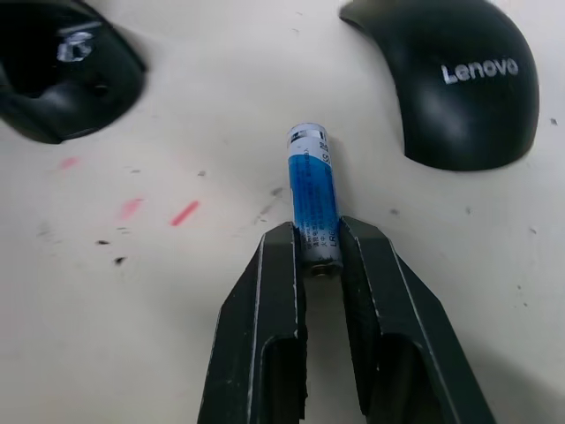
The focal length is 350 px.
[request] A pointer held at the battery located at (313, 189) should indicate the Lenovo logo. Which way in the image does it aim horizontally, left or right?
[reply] Right.
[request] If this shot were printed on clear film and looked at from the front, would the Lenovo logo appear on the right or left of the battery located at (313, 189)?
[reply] Right.
